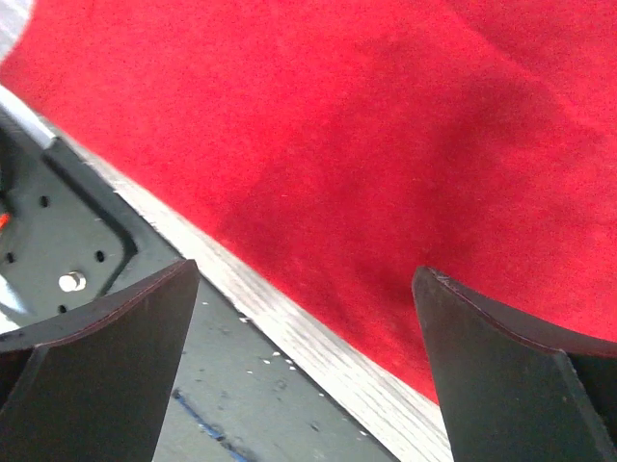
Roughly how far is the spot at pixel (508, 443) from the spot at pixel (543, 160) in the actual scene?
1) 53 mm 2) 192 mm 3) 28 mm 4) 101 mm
4
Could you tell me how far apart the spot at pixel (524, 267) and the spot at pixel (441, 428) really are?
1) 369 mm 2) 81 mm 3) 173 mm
2
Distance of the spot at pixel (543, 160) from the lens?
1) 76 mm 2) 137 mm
2
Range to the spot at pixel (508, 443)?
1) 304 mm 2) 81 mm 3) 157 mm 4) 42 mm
2
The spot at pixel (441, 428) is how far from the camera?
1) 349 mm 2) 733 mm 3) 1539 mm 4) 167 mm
4
